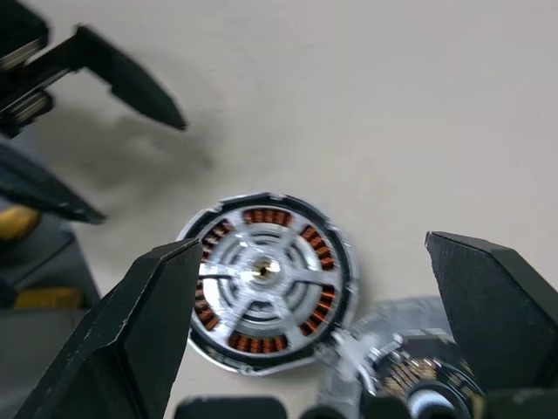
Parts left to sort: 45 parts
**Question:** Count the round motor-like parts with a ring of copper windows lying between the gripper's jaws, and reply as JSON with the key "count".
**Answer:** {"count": 1}

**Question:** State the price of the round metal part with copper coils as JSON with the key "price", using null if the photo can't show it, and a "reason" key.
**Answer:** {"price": null, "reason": "The photo can't show what the part costs."}

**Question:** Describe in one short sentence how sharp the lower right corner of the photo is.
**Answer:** The lower right corner is blurry and out of focus.

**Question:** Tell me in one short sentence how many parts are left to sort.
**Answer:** There are 45 parts left to sort.

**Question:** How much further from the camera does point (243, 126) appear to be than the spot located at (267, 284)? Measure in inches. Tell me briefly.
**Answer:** 3.1 in more distance.

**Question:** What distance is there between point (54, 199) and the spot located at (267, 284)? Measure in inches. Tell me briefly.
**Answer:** Estimated: 4.2 in.

